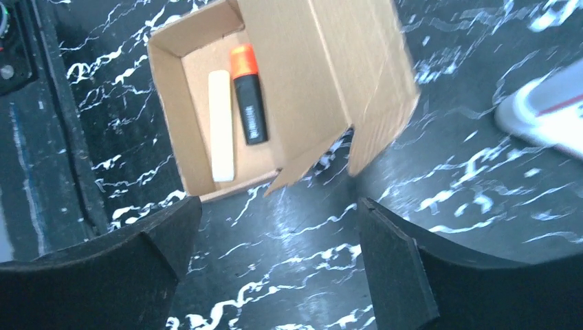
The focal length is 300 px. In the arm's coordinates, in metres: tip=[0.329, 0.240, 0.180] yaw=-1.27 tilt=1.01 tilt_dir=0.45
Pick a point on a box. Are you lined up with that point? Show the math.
Box: pixel (337, 75)
Spot straight below the gripper: (318, 202)
Offset right in the picture ~ 0.029 m
Offset up in the picture ~ 0.081 m
Picture right, in the arm's axes = (cos(yaw), sin(yaw)) = (cos(-1.27), sin(-1.27)) = (0.296, -0.955)
Picture up, in the arm's axes = (-sin(yaw), cos(yaw)) = (0.955, 0.296)
Move = offset right * picture right + offset up * picture up = 0.029 * (0.296, -0.955) + 0.081 * (0.955, 0.296) = (0.086, -0.004) m
Goal = tip + move = (0.329, 0.240) + (0.086, -0.004) = (0.415, 0.236) m
Length of the move = sqrt(0.086**2 + (-0.004)**2) = 0.086 m
Lined up (within 0.02 m)? 0.086 >= 0.02, so no
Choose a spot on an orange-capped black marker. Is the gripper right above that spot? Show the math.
Orange-capped black marker: pixel (243, 63)
Spot straight below the gripper: (318, 202)
Offset right in the picture ~ -0.074 m
Offset up in the picture ~ 0.146 m
Picture right, in the arm's axes = (cos(yaw), sin(yaw)) = (cos(-1.27), sin(-1.27)) = (0.296, -0.955)
Picture up, in the arm's axes = (-sin(yaw), cos(yaw)) = (0.955, 0.296)
Move = offset right * picture right + offset up * picture up = -0.074 * (0.296, -0.955) + 0.146 * (0.955, 0.296) = (0.118, 0.114) m
Goal = tip + move = (0.329, 0.240) + (0.118, 0.114) = (0.447, 0.354) m
Length of the move = sqrt(0.118**2 + 0.114**2) = 0.164 m
Lined up (within 0.02 m)? 0.164 >= 0.02, so no
